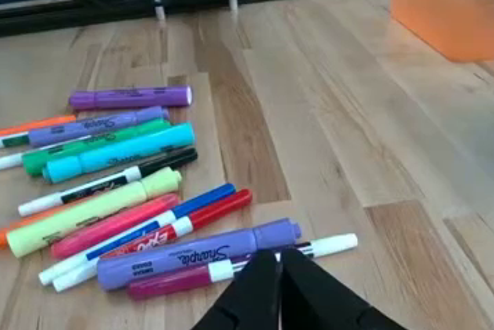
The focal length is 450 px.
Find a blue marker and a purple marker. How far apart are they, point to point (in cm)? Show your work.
Blue marker: pixel (72, 271), depth ≈ 27.3 cm
Purple marker: pixel (238, 243), depth ≈ 26.9 cm
Gap across the image ≈ 10.3 cm
Depth gap = 27.3 − 26.9 = 0.4 cm
Straight-line distance = √(gap across the image² + depth gap²) = √(10.3² + 0.4²) = 10.3 cm
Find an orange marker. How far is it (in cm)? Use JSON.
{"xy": [66, 119], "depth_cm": 42.0}
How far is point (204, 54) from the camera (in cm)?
53.7
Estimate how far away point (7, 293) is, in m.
0.28
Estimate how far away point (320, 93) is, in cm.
43.6
